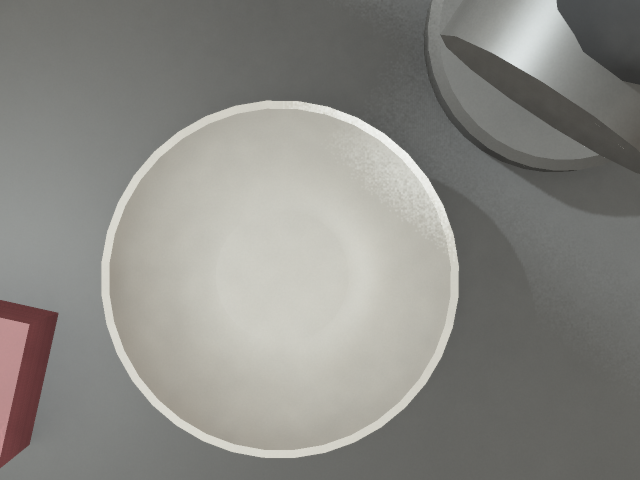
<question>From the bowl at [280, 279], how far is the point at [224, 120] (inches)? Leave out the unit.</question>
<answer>2.9</answer>
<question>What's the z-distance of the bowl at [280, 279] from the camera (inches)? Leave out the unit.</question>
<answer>26.6</answer>
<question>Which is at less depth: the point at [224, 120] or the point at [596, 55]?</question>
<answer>point at [596, 55]</answer>
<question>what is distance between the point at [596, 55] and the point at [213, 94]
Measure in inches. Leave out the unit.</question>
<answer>9.5</answer>
